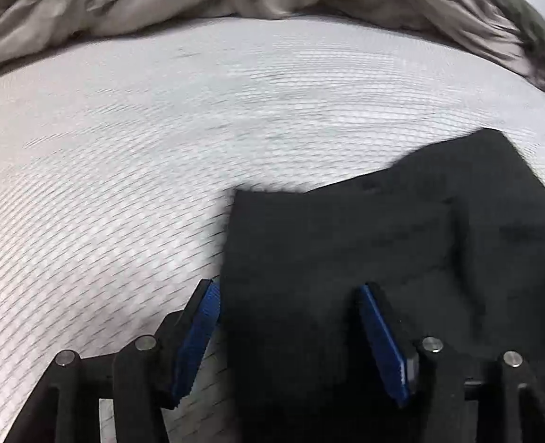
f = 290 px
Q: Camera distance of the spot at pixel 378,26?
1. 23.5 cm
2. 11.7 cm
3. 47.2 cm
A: 3.
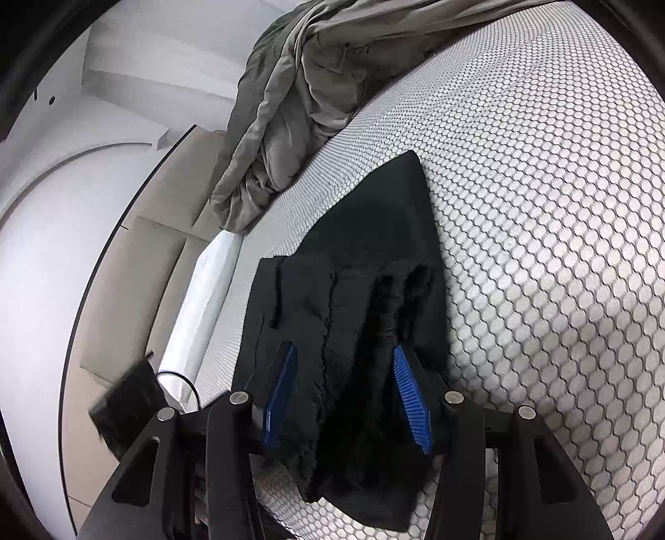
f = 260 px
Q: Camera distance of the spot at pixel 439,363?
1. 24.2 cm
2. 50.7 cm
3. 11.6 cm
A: 3.
